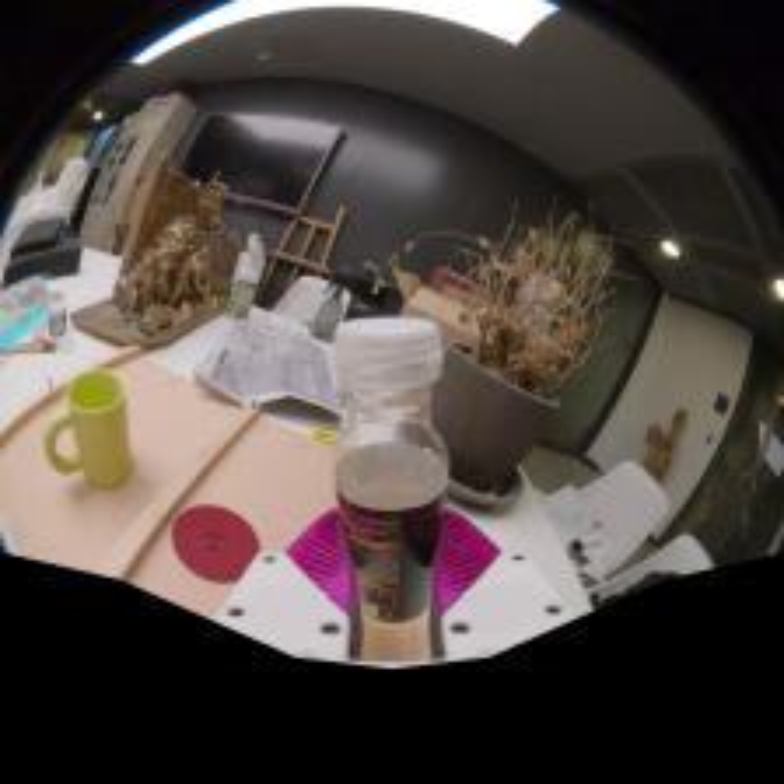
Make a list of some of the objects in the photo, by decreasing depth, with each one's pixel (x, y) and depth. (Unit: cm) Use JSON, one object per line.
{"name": "wooden easel", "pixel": [281, 253], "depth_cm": 211.5}
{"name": "white chair", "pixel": [306, 295], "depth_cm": 170.2}
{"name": "white chair", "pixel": [628, 505], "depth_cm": 90.4}
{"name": "spray bottle", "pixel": [330, 313], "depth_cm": 89.0}
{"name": "cardboard box", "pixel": [432, 306], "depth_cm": 78.1}
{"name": "newspaper", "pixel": [264, 355], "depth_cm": 62.0}
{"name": "brown sculpture", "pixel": [180, 257], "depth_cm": 52.5}
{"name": "red round coaster", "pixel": [211, 540], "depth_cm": 22.2}

